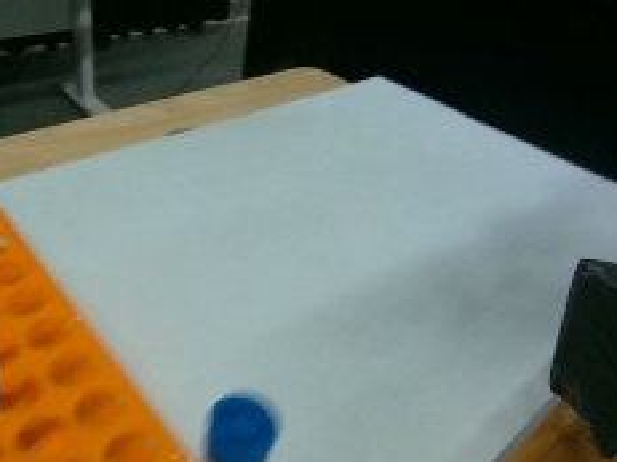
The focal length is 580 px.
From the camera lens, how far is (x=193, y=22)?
2597mm

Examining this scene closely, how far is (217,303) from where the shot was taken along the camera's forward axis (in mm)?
331

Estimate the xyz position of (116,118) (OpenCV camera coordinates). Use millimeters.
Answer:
(-183, -107, 535)

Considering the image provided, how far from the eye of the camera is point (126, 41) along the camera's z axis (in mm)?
2387

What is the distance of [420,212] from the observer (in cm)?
45.5

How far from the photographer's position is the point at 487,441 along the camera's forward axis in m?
0.291

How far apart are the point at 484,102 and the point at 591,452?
0.912m

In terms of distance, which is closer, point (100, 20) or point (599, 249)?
point (599, 249)

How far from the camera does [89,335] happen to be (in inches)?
9.09

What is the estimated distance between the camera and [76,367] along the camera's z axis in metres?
0.218

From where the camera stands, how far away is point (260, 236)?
0.392m

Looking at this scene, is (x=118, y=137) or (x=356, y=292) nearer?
(x=356, y=292)

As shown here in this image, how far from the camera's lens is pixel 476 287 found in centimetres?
39.2

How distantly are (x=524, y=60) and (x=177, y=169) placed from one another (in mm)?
774

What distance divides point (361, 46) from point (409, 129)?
839mm

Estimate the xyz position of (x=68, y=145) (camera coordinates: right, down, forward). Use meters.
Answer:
(-0.208, -0.075, 0.481)

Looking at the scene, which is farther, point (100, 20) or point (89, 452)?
point (100, 20)

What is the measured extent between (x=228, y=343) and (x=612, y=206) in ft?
1.198

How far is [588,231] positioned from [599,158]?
53.2 centimetres

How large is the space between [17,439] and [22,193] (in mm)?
237

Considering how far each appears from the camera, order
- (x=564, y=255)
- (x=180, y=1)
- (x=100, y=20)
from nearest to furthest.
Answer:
(x=564, y=255), (x=100, y=20), (x=180, y=1)

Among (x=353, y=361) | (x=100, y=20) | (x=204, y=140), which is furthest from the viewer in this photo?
(x=100, y=20)

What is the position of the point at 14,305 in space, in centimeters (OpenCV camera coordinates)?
(-12.8, 3.2, 23.6)
